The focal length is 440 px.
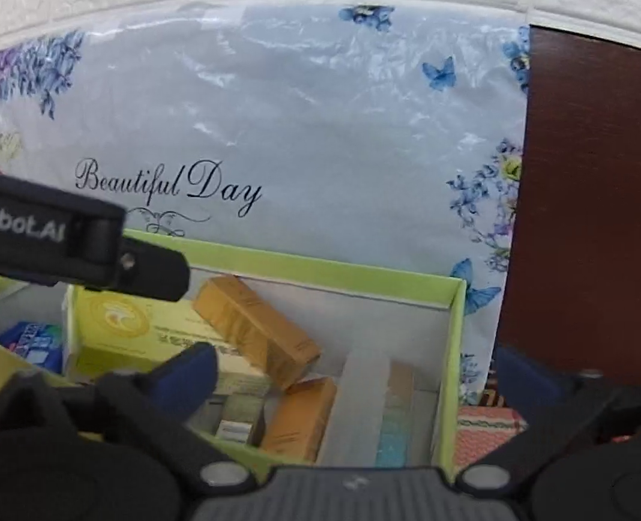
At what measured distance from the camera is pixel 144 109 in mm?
284

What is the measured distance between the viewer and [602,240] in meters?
0.226

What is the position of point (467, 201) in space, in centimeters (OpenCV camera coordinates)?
(8.3, -3.3, 24.2)

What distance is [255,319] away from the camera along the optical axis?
0.258m

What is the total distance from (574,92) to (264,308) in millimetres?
224

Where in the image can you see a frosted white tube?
(360, 401)

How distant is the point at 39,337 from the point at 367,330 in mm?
211

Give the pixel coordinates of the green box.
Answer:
(450, 305)

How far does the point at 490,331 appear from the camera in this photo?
0.871 ft

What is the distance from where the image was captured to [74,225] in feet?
0.307

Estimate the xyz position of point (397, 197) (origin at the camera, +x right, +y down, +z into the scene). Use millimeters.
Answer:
(44, -37, 254)

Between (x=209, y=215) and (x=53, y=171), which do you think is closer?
(x=209, y=215)

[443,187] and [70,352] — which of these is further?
[443,187]

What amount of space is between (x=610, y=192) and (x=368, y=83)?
155mm

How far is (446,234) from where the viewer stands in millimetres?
253

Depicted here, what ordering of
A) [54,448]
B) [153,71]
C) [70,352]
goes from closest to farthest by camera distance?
[54,448] → [70,352] → [153,71]

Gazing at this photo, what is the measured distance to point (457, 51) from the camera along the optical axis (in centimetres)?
21.7

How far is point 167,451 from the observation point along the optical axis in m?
0.064

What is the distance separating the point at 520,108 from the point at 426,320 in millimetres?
137
